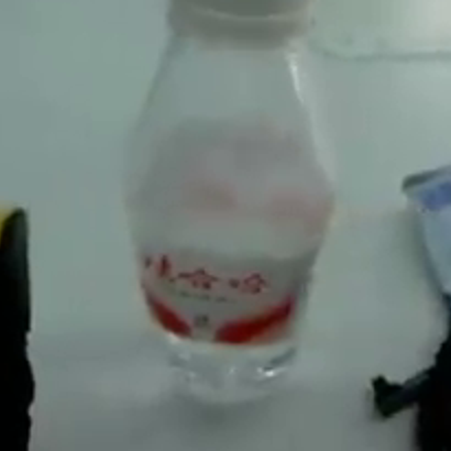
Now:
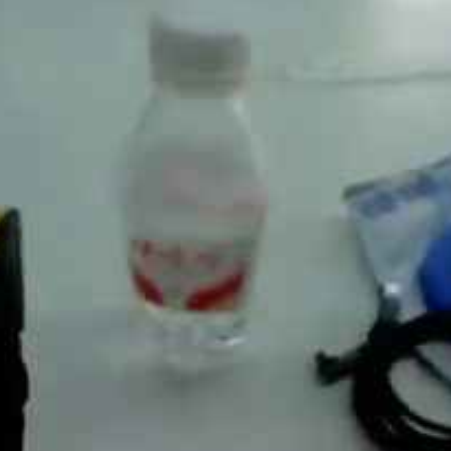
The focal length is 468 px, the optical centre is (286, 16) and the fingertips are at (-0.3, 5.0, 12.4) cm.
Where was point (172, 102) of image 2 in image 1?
[198, 54]
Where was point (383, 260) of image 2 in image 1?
[447, 260]
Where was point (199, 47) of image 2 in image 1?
out of view
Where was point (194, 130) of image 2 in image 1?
[227, 95]
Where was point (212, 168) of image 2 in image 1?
[249, 144]
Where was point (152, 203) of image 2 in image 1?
[168, 198]
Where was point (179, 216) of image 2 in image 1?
[206, 217]
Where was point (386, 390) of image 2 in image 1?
out of view
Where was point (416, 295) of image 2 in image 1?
out of view
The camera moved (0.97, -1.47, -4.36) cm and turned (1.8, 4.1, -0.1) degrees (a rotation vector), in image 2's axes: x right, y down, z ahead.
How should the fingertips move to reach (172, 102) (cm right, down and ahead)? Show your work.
In image 1: (198, 54)
Lens distortion: small
With the camera's turn undone = (198, 54) rotated by (-1.8, -4.1, 0.1) degrees = (162, 69)
Parallax in y = 69 − 102 = -33 px
Pixels from centre = 69 − 16 = 53 px
Depth = (focal length × move down − pixels from centre × move ahead) ÷ parallax = (468 × (-1.47) − 53 × (-4.36)) ÷ (-33) = (-687.96 − (-231.08)) ÷ (-33) = -456.88 ÷ (-33) = 13.8 cm
Right of the camera ≈ -3.5 cm
Down from the camera ≈ 2.6 cm
Offset = (right, down, depth) − fingertips = (-3.5, 2.6, 13.8) − (-0.3, 5.0, 12.4) = (-3.2, -2.4, 1.4) cm
Between the fingers? no
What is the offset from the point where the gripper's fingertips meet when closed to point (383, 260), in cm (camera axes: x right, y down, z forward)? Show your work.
In image 1: (447, 260)
Lens distortion: too large to triangulate
Estimated depth ≈ 25.3 cm
Right of the camera ≈ 5.9 cm
Down from the camera ≈ 14.9 cm
Offset = (right, down, depth) − fingertips = (5.9, 14.9, 25.3) − (-0.3, 5.0, 12.4) = (6.2, 9.9, 12.9) cm
Between the fingers? no
